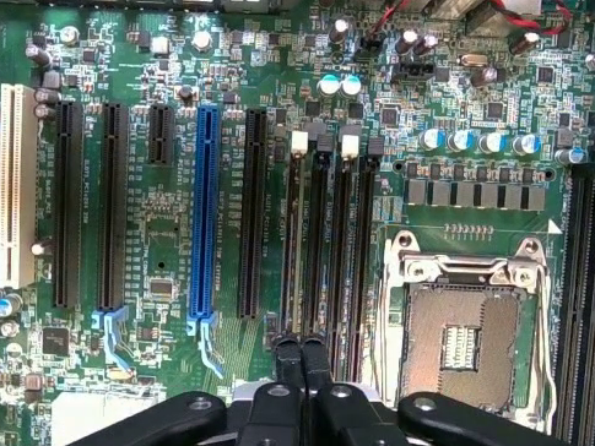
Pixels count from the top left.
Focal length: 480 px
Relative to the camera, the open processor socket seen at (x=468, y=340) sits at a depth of 8.7 inches.
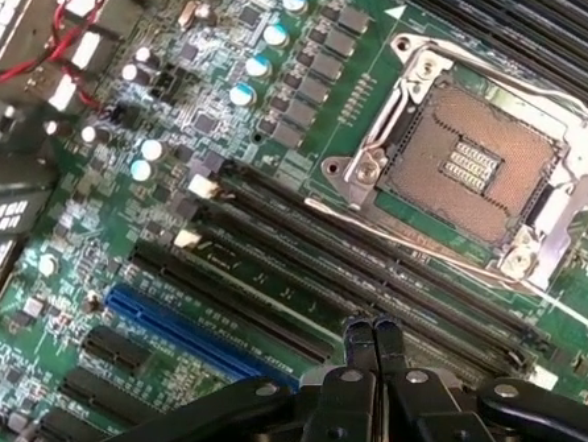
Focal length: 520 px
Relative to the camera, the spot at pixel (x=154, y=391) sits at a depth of 8.9 inches.
